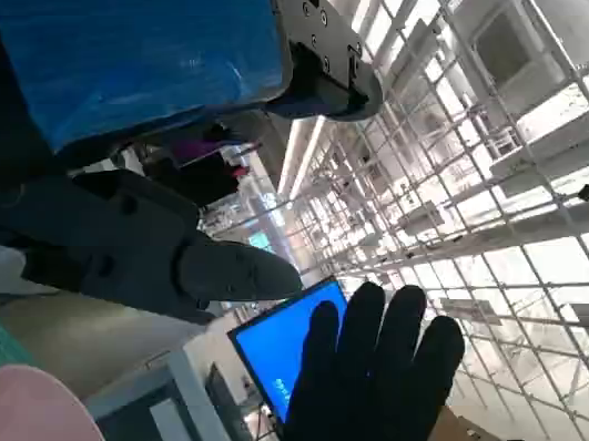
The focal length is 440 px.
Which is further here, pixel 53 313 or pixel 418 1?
pixel 418 1

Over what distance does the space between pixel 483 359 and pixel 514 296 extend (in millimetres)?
1194

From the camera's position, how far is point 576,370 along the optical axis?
3.531 metres

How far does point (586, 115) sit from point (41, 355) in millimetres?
2854

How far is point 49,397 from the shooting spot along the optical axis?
30.8cm

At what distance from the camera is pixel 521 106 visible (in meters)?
2.779

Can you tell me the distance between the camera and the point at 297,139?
5272mm

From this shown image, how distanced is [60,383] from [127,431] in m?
1.006

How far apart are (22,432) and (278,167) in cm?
508.4

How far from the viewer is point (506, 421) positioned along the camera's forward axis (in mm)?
4673

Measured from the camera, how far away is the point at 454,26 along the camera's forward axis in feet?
9.653

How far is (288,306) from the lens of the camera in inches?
46.55

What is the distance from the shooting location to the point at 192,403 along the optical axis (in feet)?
3.420

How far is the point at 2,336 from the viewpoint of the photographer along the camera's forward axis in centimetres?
47.0

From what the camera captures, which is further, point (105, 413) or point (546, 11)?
point (546, 11)

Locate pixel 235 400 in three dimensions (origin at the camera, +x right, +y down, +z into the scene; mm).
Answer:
(-171, 525, 1271)

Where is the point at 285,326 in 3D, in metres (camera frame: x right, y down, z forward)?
(-0.024, 0.286, 1.181)

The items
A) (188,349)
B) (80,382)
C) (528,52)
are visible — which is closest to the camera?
(188,349)

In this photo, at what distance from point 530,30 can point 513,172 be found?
102.5 cm

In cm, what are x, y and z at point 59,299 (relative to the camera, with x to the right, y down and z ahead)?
(-103.2, 34.8, 189.7)

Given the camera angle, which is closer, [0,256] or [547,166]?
[0,256]

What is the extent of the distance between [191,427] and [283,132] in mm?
4548

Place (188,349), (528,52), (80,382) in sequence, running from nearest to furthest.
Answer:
(188,349), (80,382), (528,52)
